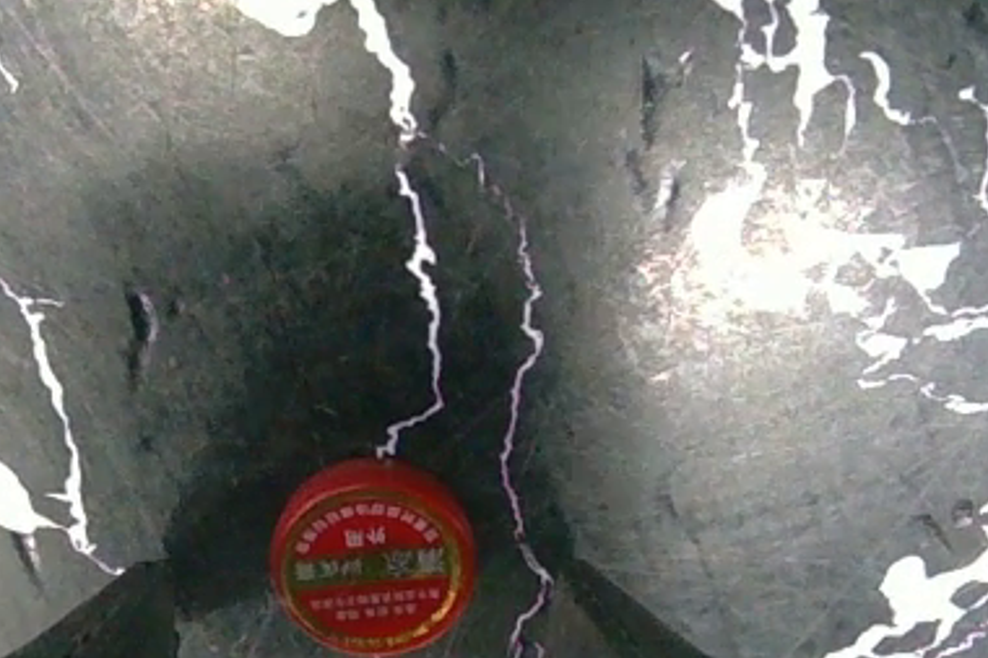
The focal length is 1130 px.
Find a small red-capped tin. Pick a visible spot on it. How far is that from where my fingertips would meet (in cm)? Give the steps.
Where the fingertips would meet: pixel (357, 585), depth ≈ 14.9 cm
Small red-capped tin: pixel (373, 544), depth ≈ 14.1 cm
Forward = object depth - fingertip depth = 14.1 - 14.9 = -0.8 cm
Right of the fingertips ≈ 0.2 cm
Down from the fingertips ≈ -0.6 cm
Straight-line distance = √(forward² + right² + down²) = √((-0.8)² + 0.2² + (-0.6)²) = 1.0 cm
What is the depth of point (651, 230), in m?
0.131
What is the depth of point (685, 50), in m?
0.123
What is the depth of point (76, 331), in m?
0.138
